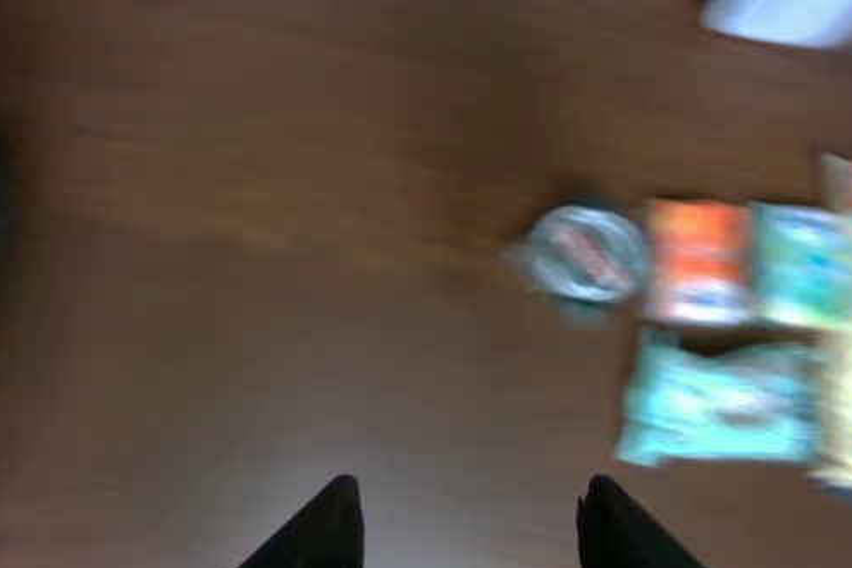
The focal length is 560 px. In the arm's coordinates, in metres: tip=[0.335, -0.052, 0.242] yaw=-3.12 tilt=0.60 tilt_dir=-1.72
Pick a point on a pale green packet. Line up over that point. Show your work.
Pale green packet: at (804, 277)
Spot straight below the gripper: (419, 418)
Gap right in the picture ~ 0.235 m
Gap up in the picture ~ 0.087 m
Picture right, in the arm's axes = (cos(yaw), sin(yaw)) = (cos(-3.12), sin(-3.12)) = (-1.000, -0.022)
Picture up, in the arm's axes = (-sin(yaw), cos(yaw)) = (0.022, -1.000)
Move = gap right * picture right + gap up * picture up = 0.235 * (-1.000, -0.022) + 0.087 * (0.022, -1.000) = (-0.233, -0.092) m
Target = tip + move = (0.335, -0.052) + (-0.233, -0.092) = (0.102, -0.144) m
Distance to move = sqrt((-0.233)**2 + (-0.092)**2) = 0.251 m
Lined up already (within 0.02 m)? 0.251 >= 0.02, so no
